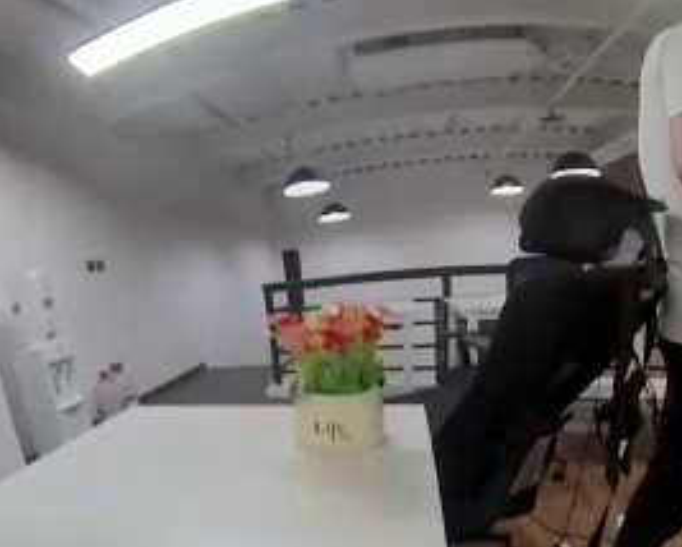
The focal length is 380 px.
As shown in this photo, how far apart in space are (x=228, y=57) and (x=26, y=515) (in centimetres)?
334.1

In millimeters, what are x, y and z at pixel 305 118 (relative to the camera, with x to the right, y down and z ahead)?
(-352, -1843, 4798)

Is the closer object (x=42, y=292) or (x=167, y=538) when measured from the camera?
(x=167, y=538)

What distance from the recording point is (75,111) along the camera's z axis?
108.70 inches

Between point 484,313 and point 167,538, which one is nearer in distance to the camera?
point 167,538

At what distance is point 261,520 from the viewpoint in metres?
0.31

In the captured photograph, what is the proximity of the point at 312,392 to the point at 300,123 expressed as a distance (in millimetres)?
4773

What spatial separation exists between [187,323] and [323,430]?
4202 millimetres

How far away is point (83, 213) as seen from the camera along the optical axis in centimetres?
280.2

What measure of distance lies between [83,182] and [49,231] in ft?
2.06

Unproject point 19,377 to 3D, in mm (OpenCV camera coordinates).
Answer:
(-1909, 512, 1728)

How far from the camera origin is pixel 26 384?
1.73 meters

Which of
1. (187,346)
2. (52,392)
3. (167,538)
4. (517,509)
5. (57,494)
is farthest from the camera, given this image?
(187,346)

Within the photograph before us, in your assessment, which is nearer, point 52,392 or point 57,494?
point 57,494

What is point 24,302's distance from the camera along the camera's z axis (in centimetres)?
174.5

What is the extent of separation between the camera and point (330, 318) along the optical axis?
0.45m

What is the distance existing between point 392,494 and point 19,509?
1.437 ft

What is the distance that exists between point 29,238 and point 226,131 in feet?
10.25

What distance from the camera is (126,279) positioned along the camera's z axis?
324.3cm

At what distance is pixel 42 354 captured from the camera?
171.6cm

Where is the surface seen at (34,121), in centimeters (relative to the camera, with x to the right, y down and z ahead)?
(-211.7, -132.8, 236.8)

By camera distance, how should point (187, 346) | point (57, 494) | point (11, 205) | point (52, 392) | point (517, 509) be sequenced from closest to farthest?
1. point (57, 494)
2. point (517, 509)
3. point (52, 392)
4. point (11, 205)
5. point (187, 346)

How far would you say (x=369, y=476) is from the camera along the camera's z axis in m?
0.39
